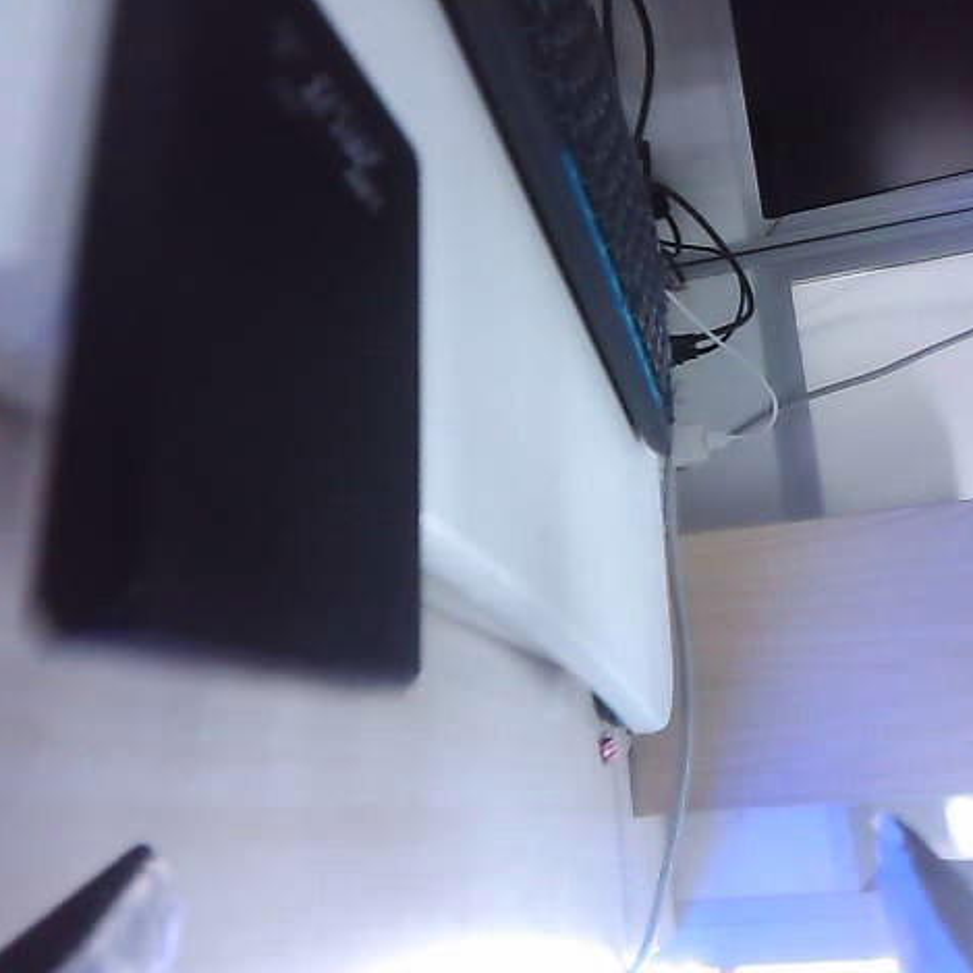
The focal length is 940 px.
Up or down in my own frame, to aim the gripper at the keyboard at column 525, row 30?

Up.

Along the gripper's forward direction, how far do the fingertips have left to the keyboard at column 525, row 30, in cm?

Approximately 25.8 centimeters.

